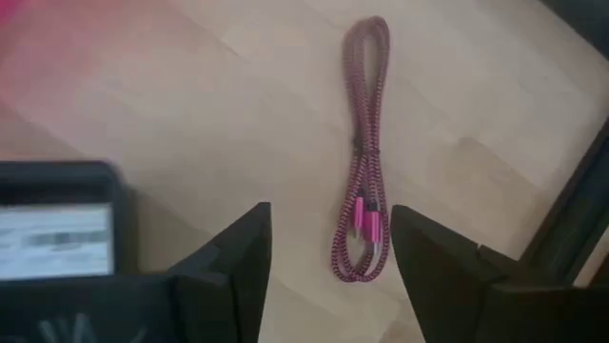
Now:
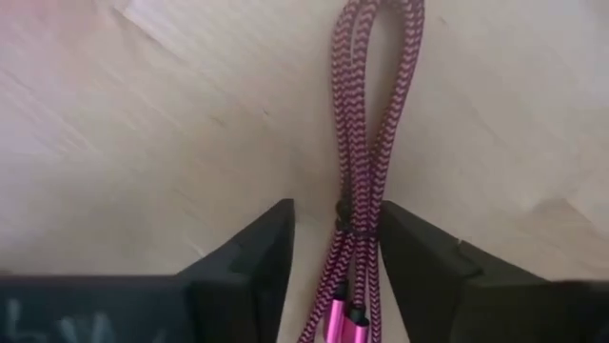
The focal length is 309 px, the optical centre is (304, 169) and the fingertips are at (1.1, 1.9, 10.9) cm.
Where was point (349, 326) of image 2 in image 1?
[368, 214]
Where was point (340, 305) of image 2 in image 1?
[361, 201]
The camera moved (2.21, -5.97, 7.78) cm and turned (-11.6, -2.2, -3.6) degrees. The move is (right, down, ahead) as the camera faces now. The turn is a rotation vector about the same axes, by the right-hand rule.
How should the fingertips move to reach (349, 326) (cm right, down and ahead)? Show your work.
In image 1: (368, 214)
Lens distortion: small
Without the rotation = (368, 214) rotated by (11.6, 2.2, 3.6) degrees = (379, 156)
Disparity in y = 156 - 326 = -170 px
Pixels from centre = 156 - 169 = -13 px
Depth = (focal length × move down - pixels from centre × move ahead) / disparity = (309 × (-5.97) - (-13) × 7.78) / (-170) = (-1844.73 - (-101.14)) / (-170) = -1743.59 / (-170) = 10.3 cm
Right of the camera = (x - centre x) × depth / focal length = (349 - 304) × 10.3 / 309 = 1.5 cm
Down from the camera = (y - centre y) × depth / focal length = (326 - 169) × 10.3 / 309 = 5.2 cm
Offset = (right, down, depth) - fingertips = (1.5, 5.2, 10.3) - (1.1, 1.9, 10.9) = (0.4, 3.3, -0.6) cm
Between the fingers? no
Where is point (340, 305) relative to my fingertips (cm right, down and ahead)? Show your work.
In image 1: (361, 201)
Lens distortion: small
Without the rotation = (361, 201) rotated by (11.6, 2.2, 3.6) degrees = (373, 142)
Disparity in y = 142 - 305 = -163 px
Pixels from centre = 142 - 169 = -27 px
Depth = (focal length × move down - pixels from centre × move ahead) / disparity = (309 × (-5.97) - (-27) × 7.78) / (-163) = (-1844.73 - (-210.06)) / (-163) = -1634.67 / (-163) = 10.0 cm
Right of the camera = (x - centre x) × depth / focal length = (340 - 304) × 10.0 / 309 = 1.2 cm
Down from the camera = (y - centre y) × depth / focal length = (305 - 169) × 10.0 / 309 = 4.4 cm
Offset = (right, down, depth) - fingertips = (1.2, 4.4, 10.0) - (1.1, 1.9, 10.9) = (0.1, 2.5, -0.9) cm
Between the fingers? no
